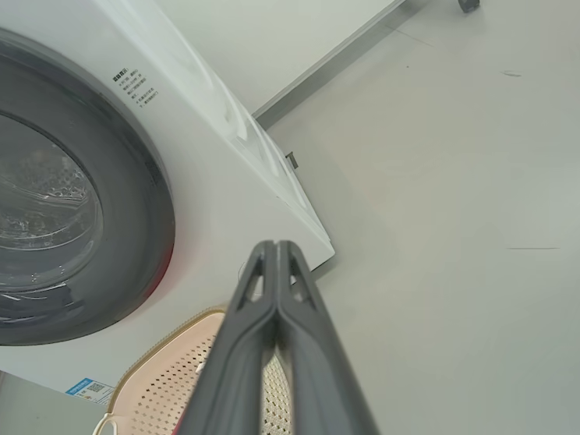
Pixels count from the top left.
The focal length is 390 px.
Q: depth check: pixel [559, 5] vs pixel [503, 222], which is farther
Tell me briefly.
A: Of the pair pixel [559, 5] and pixel [503, 222], the one farther out is pixel [559, 5].
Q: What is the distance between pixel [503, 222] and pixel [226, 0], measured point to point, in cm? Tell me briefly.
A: Pixel [226, 0] lies at a distance from pixel [503, 222] of about 75.5 cm.
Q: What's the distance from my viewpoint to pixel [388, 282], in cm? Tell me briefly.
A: The depth of pixel [388, 282] is 60.0 cm.
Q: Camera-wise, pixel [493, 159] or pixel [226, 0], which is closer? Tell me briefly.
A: For pixel [493, 159] versus pixel [226, 0], closer to the camera is pixel [493, 159].
